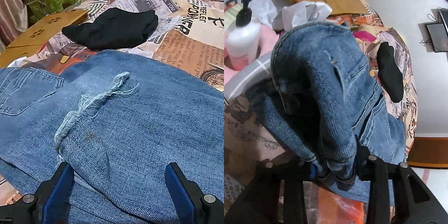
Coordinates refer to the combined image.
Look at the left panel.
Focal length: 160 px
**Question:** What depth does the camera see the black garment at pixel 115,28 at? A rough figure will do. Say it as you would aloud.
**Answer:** Four hundred thirty-two millimetres

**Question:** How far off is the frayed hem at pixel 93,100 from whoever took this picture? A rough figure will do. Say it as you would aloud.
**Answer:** One hundred sixty millimetres

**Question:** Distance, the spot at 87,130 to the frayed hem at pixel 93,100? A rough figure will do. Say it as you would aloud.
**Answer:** Thirty-five millimetres

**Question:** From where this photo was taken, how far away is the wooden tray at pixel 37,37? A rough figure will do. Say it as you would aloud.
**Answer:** Six hundred forty millimetres

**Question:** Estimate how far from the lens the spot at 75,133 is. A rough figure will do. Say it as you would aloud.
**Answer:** One hundred thirty-three millimetres

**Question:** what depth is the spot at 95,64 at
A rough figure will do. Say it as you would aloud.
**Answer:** Two hundred thirty-eight millimetres

